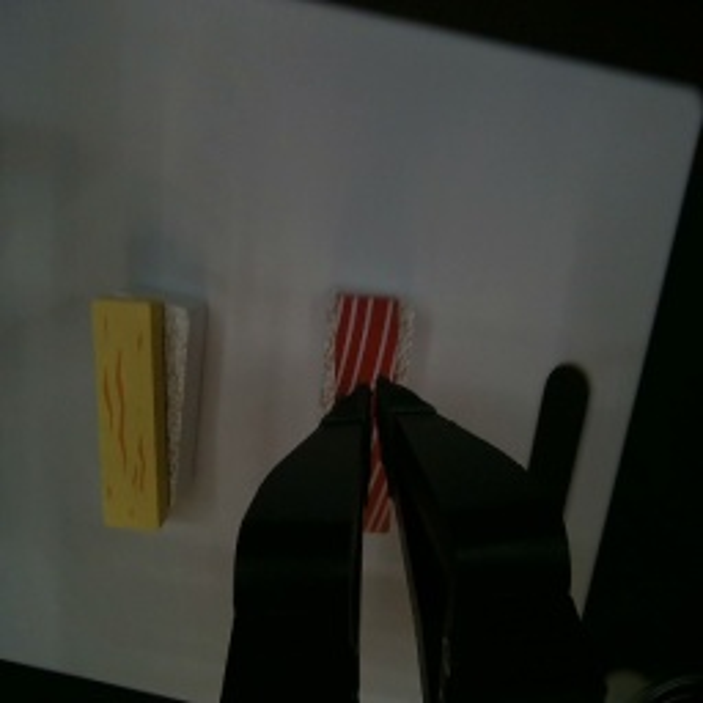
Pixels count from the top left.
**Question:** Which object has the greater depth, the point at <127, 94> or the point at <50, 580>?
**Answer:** point at <50, 580>

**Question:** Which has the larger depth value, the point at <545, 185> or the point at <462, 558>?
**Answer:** point at <545, 185>

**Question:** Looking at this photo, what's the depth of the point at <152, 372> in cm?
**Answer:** 17.3

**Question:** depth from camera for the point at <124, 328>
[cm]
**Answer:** 17.0

